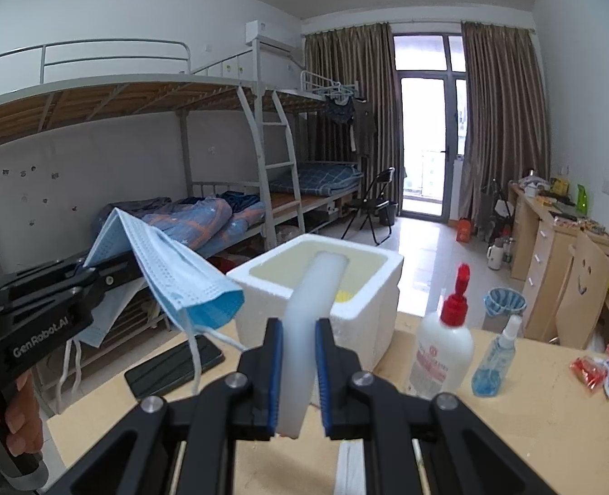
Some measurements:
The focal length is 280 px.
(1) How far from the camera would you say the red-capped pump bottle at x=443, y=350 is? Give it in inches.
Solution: Estimated at 9.7 inches.
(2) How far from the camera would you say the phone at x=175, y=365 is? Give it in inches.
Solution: Estimated at 14.6 inches.
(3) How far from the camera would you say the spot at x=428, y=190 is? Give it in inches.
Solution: Estimated at 137.7 inches.
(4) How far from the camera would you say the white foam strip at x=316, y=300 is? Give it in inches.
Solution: Estimated at 5.4 inches.
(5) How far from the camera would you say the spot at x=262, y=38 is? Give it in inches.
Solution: Estimated at 102.7 inches.
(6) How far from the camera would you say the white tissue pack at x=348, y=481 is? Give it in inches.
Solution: Estimated at 8.4 inches.
